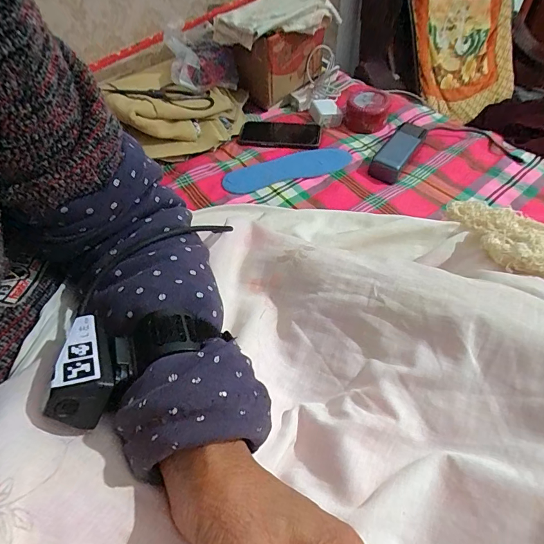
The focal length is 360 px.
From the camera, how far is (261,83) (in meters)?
0.816

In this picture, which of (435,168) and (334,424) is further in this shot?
(435,168)

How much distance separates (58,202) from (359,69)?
3.637 ft

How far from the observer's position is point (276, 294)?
0.366m

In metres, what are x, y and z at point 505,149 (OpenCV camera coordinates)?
(0.450, -0.237, 0.701)

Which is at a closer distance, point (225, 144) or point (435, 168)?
point (435, 168)

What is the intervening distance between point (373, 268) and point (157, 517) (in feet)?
0.811

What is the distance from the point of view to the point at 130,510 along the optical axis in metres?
0.182

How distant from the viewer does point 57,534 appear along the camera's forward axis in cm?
16.5

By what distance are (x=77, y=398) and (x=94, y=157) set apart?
5.78 inches

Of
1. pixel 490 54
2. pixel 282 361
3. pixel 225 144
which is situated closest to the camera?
pixel 282 361

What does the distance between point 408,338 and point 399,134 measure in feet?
1.741

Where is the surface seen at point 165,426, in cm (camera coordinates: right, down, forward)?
(-5.3, 7.7, 18.1)

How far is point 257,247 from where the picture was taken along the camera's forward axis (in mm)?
410

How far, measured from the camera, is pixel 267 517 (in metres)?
0.157

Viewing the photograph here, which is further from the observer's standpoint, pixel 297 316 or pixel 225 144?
pixel 225 144

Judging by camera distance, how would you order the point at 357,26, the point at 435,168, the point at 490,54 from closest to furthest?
the point at 435,168, the point at 357,26, the point at 490,54

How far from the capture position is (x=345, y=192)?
24.71 inches

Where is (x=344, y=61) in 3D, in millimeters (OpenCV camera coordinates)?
(220, -641, 1105)

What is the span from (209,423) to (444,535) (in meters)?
0.165

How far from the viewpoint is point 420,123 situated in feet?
2.506

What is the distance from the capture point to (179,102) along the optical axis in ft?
2.470

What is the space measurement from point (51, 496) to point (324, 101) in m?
0.809
